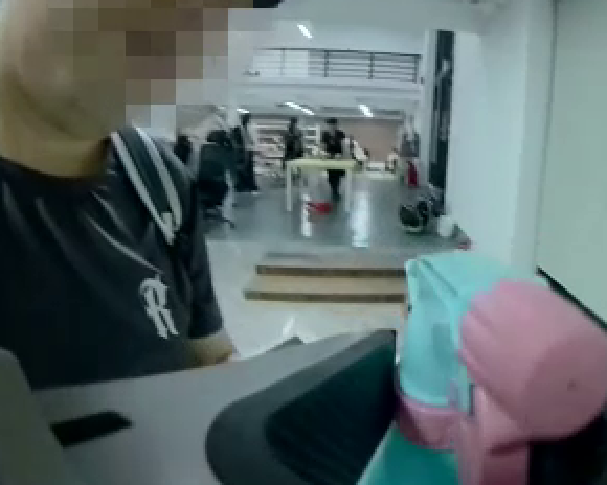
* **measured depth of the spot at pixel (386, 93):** 5.879 meters
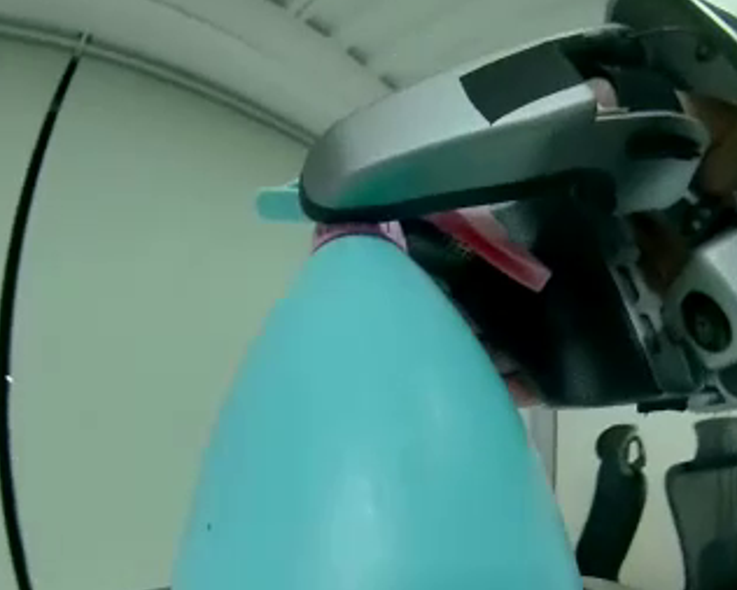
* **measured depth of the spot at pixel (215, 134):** 1.429 meters
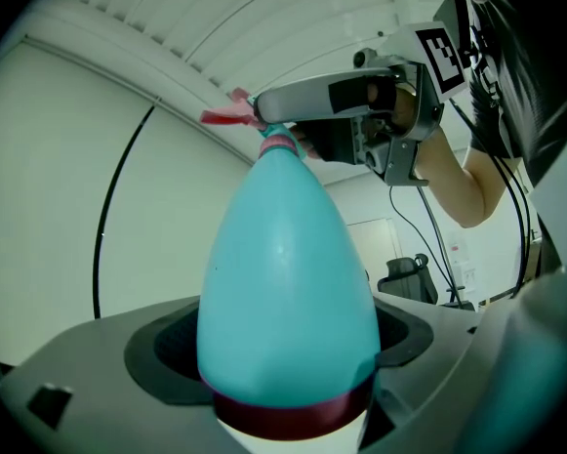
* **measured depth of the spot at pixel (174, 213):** 0.997 meters
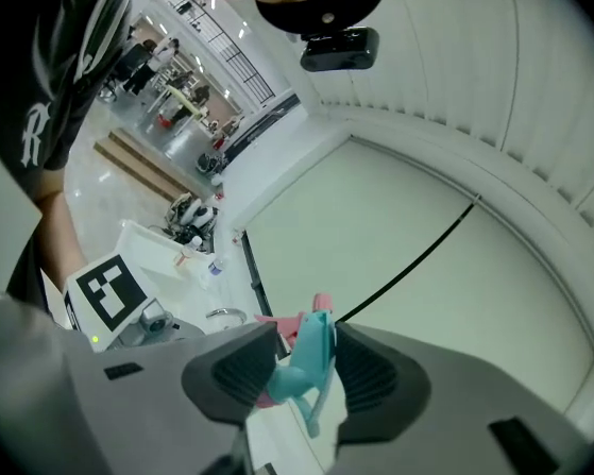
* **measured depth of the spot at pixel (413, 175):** 1.325 meters
